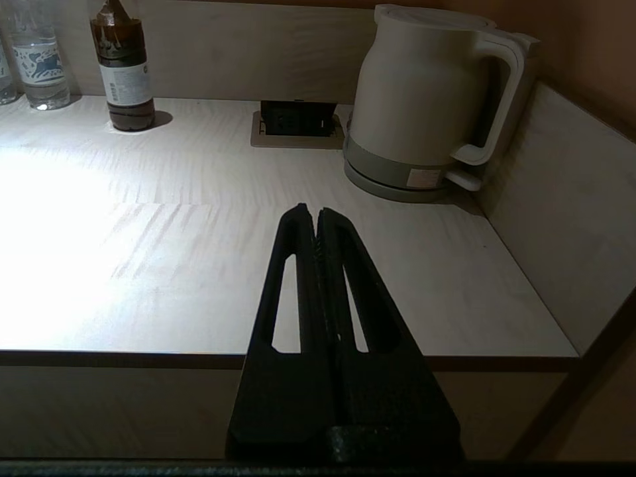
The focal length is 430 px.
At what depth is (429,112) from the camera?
44.7cm

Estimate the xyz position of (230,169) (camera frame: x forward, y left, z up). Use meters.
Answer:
(0.538, 0.113, 0.088)

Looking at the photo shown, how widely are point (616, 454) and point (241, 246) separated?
13.86 inches

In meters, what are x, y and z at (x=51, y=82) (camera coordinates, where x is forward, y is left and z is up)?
(0.619, 0.406, 0.238)

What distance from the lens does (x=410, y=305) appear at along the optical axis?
38.3 cm

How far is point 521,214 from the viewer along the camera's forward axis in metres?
0.434

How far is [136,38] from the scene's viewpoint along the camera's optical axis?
1.772ft

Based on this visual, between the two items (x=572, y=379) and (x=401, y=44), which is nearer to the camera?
(x=572, y=379)

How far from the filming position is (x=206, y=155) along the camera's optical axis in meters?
0.562

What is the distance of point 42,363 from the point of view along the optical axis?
30.9cm

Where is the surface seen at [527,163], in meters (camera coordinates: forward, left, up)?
(0.425, -0.198, 0.071)

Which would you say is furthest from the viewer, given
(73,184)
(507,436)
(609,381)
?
(73,184)

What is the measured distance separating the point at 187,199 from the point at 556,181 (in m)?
0.365

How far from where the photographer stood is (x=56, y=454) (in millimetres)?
379

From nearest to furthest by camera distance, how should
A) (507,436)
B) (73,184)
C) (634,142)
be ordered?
1. (634,142)
2. (507,436)
3. (73,184)

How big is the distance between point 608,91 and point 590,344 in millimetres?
199

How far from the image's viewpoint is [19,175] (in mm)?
482

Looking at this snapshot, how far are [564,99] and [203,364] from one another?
14.44 inches

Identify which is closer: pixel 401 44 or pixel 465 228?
pixel 401 44

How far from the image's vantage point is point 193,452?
1.294ft

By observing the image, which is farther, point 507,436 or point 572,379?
point 507,436

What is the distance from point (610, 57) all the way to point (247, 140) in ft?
1.368

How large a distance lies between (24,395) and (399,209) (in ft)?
1.327
